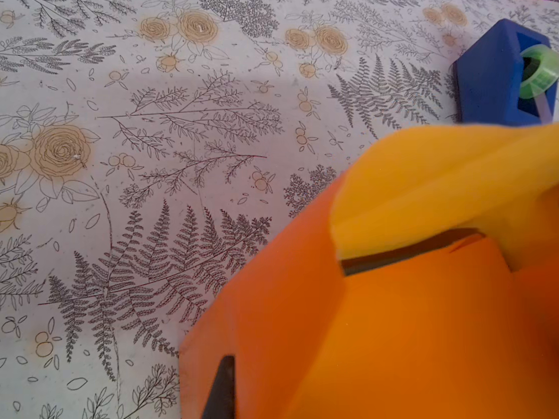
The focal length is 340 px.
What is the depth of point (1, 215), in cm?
22.3
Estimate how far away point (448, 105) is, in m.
0.377
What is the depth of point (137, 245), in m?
0.236
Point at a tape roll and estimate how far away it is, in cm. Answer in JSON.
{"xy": [545, 67], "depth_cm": 31.4}
